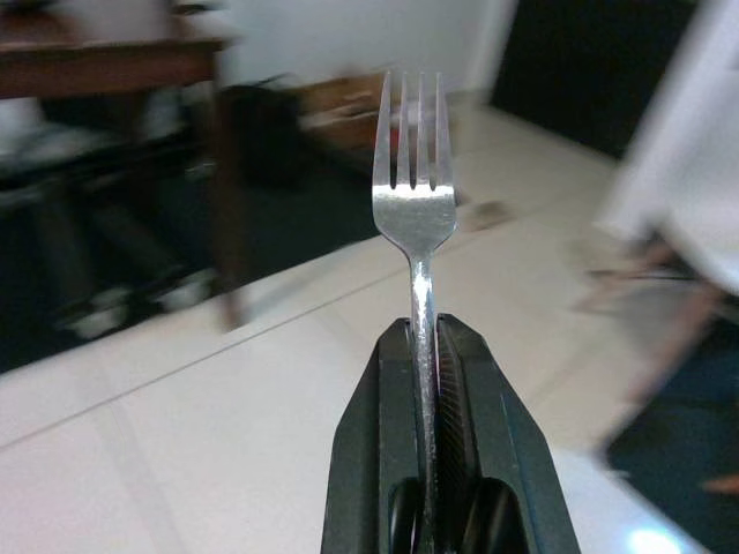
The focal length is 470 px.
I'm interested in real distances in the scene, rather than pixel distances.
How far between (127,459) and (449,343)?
955mm

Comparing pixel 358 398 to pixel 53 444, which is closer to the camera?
pixel 358 398

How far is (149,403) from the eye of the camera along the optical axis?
947 millimetres

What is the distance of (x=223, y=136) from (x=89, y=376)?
580mm

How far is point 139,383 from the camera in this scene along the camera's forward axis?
981 millimetres

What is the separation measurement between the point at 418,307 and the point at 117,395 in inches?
40.54

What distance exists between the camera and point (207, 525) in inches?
31.05

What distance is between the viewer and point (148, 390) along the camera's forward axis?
97.0 centimetres

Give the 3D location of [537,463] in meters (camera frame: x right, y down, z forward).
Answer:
(0.025, 0.028, 0.069)

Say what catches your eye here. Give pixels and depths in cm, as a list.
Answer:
- fork (415, 189): 12.7 cm

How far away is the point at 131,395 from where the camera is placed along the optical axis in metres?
0.96

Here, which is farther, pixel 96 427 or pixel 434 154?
pixel 96 427

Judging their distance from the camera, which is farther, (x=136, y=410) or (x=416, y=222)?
(x=136, y=410)

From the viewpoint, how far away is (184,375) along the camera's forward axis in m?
1.01

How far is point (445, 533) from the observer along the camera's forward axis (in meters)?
0.07

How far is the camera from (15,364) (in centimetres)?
97.1

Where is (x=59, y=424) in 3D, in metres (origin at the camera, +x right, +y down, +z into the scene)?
(-0.596, 0.291, 0.894)
